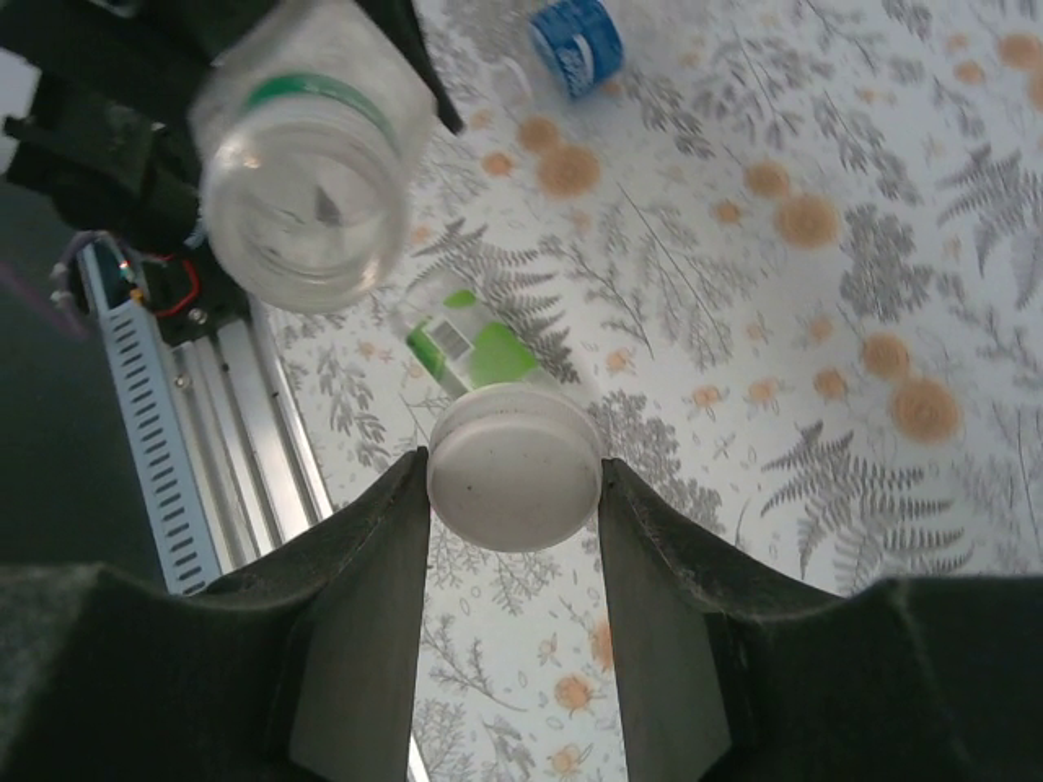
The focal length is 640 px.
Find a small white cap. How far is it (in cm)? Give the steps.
Pixel: (515, 448)
Endpoints: (428, 460), (600, 474)
Size in pixels = √((600 - 428)² + (474 - 460)²) = 173 px
Actual size ≈ 3.7 cm
Distance from the camera = focal length · actual size / size in pixels = 640 · 3.7 / 173 = 13.7 cm
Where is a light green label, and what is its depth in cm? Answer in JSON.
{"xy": [284, 85], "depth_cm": 14.2}
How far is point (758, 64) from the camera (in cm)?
48.0
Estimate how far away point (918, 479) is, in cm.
38.6
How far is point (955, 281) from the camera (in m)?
0.414
